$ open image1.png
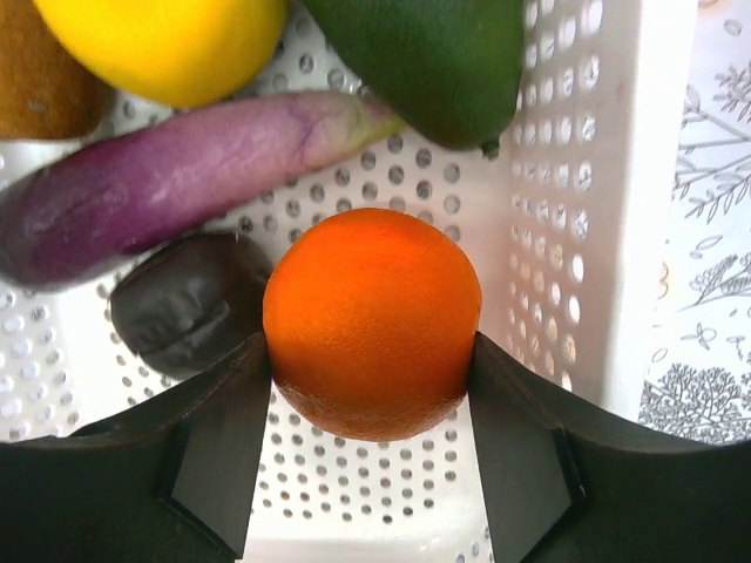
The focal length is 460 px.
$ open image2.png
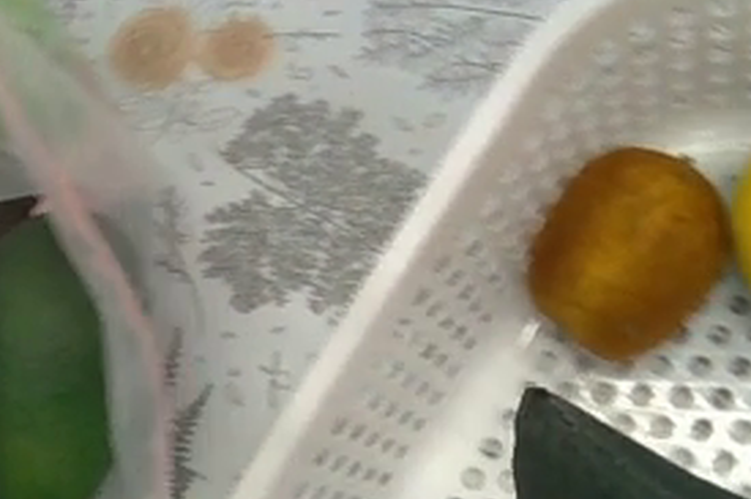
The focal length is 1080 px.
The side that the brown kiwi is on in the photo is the right.
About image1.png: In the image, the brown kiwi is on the left.
